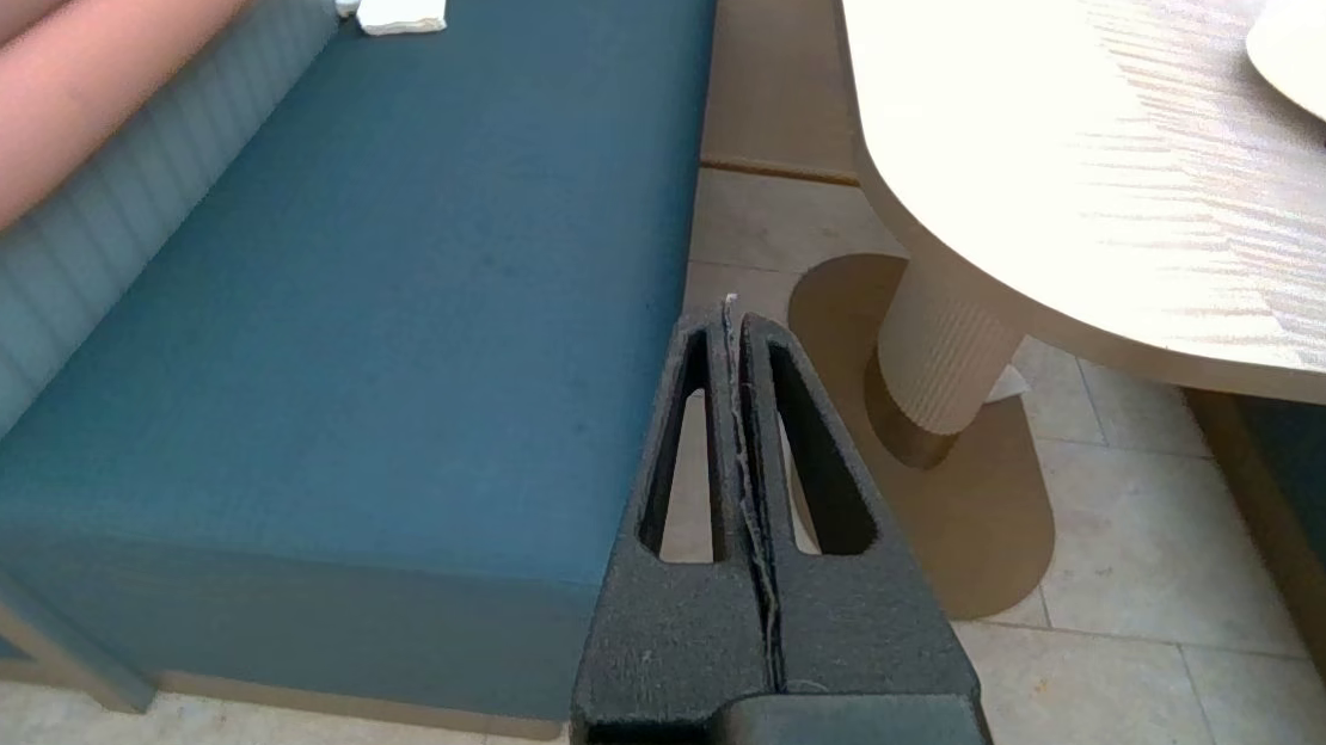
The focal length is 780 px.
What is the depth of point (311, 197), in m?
0.840
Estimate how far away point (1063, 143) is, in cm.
45.6
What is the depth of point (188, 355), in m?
0.686
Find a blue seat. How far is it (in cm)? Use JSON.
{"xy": [301, 488], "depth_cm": 60.6}
